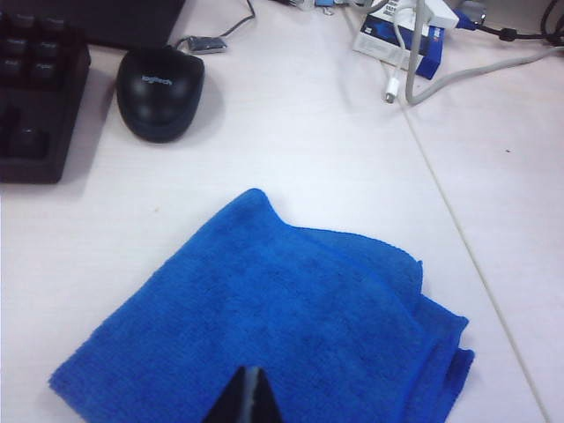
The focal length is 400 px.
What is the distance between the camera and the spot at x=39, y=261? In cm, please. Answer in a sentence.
From where the picture was taken, the spot at x=39, y=261 is about 22 centimeters away.
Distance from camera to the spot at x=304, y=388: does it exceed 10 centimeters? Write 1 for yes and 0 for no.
1
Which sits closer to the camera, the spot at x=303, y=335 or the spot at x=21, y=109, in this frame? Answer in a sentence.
The nearer to the camera, of the spot at x=303, y=335 and the spot at x=21, y=109, is the spot at x=303, y=335.
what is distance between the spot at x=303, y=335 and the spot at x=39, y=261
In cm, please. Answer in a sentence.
From the spot at x=303, y=335 to the spot at x=39, y=261 it is 15 centimeters.
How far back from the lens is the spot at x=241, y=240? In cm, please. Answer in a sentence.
The spot at x=241, y=240 appears at a camera distance of 23 centimeters.
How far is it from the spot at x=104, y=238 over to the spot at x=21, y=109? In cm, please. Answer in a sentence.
Going straight from the spot at x=104, y=238 to the spot at x=21, y=109 covers 10 centimeters.
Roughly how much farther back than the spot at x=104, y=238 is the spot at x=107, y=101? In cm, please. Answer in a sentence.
The difference in camera distance, the spot at x=107, y=101 minus the spot at x=104, y=238, is 8 centimeters.
